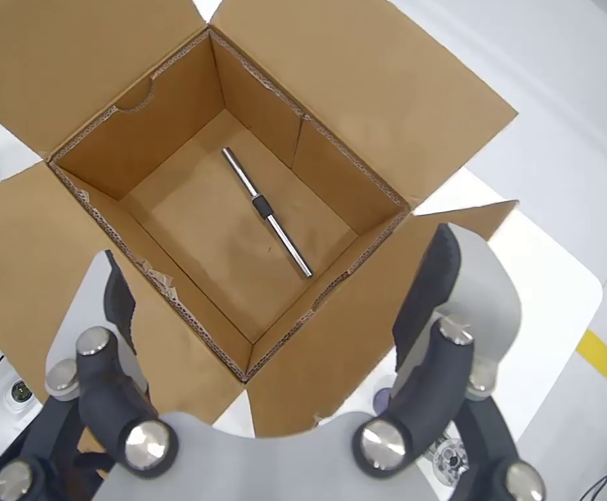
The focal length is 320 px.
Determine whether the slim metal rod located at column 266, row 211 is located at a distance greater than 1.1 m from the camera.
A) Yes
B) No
B
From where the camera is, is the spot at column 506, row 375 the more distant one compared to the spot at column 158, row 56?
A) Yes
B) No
A
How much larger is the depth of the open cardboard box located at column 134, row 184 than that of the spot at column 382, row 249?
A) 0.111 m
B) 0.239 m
A
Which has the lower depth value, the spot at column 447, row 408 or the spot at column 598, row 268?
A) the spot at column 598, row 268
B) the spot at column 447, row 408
B
